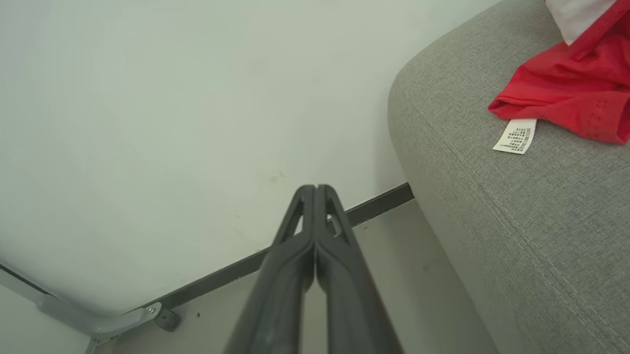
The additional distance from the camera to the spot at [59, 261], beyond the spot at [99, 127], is 0.181 m.
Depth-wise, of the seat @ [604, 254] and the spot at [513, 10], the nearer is the seat @ [604, 254].
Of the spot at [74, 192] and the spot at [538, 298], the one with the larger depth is the spot at [74, 192].
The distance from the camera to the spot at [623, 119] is 0.181 m.
